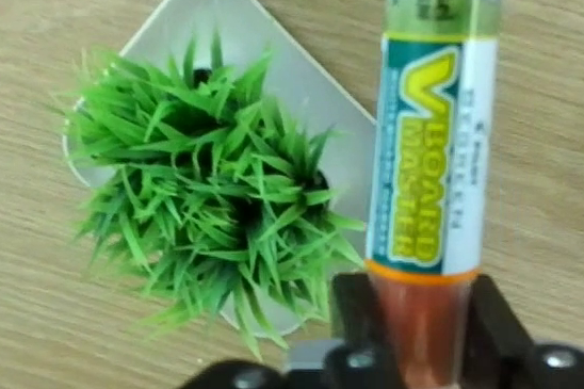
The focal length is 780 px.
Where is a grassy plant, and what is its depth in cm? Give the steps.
Location: (214, 222)
Edges: (83, 221), (325, 179)
Size in the image = sqrt((325 - 83)^2 + (221 - 179)^2) = 246 px
Physical size: about 9.0 cm
Depth = focal length * physical size / size in the image = 780 * 9.0 / 246 = 28.5 cm
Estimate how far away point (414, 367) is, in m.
0.16
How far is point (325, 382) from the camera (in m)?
0.12
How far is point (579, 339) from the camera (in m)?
0.34
